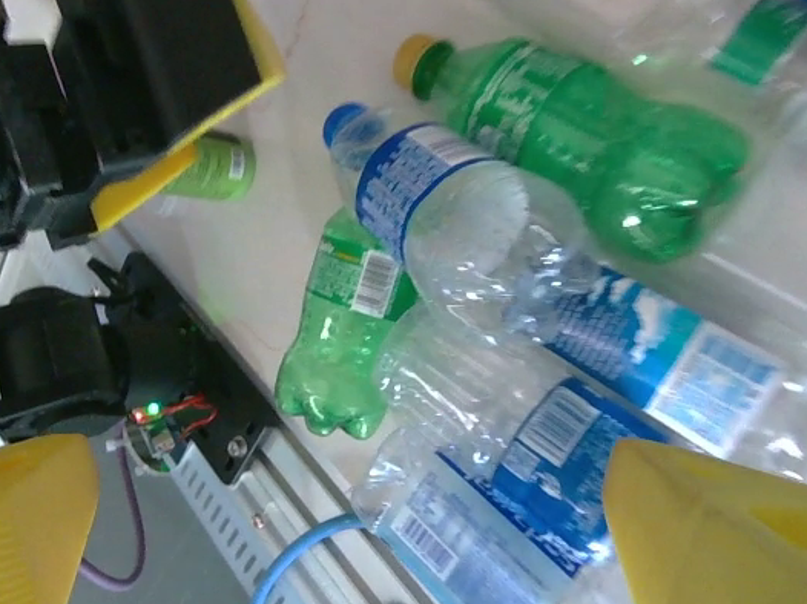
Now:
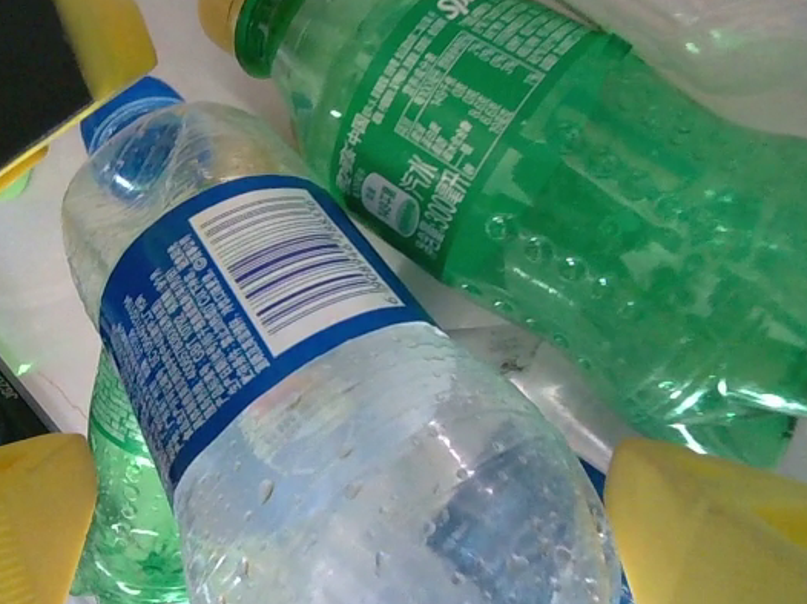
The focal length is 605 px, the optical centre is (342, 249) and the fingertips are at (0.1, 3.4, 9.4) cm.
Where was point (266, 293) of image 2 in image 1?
[444, 151]
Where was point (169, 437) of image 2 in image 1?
[405, 203]
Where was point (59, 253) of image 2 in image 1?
[271, 235]
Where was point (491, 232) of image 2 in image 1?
[540, 143]
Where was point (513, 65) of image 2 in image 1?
[549, 73]
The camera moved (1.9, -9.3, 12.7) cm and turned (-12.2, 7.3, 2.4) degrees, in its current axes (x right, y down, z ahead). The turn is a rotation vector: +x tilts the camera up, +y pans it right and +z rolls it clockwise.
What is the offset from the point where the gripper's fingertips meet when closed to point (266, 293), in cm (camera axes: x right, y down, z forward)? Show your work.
In image 1: (444, 151)
Lens distortion: small
With the camera's turn undone = (444, 151) rotated by (12.2, -7.3, -2.4) degrees = (362, 11)
Shift in y = 11 - 293 = -282 px
Pixels from centre = 11 - 249 = -238 px
Depth = (focal length * move down - pixels from centre * move ahead) / shift = (605 * (-9.3) - (-238) * 12.7) / (-282) = (-5626.5 - (-3022.6)) / (-282) = -2603.9 / (-282) = 9.2 cm
Right of the camera = (x - centre x) * depth / focal length = (266 - 342) * 9.2 / 605 = -1.2 cm
Down from the camera = (y - centre y) * depth / focal length = (293 - 249) * 9.2 / 605 = 0.7 cm
From the fingertips = (right, down, depth) - fingertips = (-1.2, 0.7, 9.2) - (0.1, 3.4, 9.4) = (-1.3, -2.7, -0.2) cm
Would closing now pinch that exact spot? no
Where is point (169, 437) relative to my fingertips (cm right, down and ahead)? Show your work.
In image 1: (405, 203)
Lens distortion: small
With the camera's turn undone = (405, 203) rotated by (12.2, -7.3, -2.4) degrees = (324, 69)
Shift in y = 69 - 437 = -368 px
Pixels from centre = 69 - 249 = -180 px
Depth = (focal length * move down - pixels from centre * move ahead) / shift = (605 * (-9.3) - (-180) * 12.7) / (-368) = (-5626.5 - (-2286)) / (-368) = -3340.5 / (-368) = 9.1 cm
Right of the camera = (x - centre x) * depth / focal length = (169 - 342) * 9.1 / 605 = -2.6 cm
Down from the camera = (y - centre y) * depth / focal length = (437 - 249) * 9.1 / 605 = 2.8 cm
From the fingertips = (right, down, depth) - fingertips = (-2.6, 2.8, 9.1) - (0.1, 3.4, 9.4) = (-2.7, -0.6, -0.3) cm
Would closing now pinch that exact spot? maybe
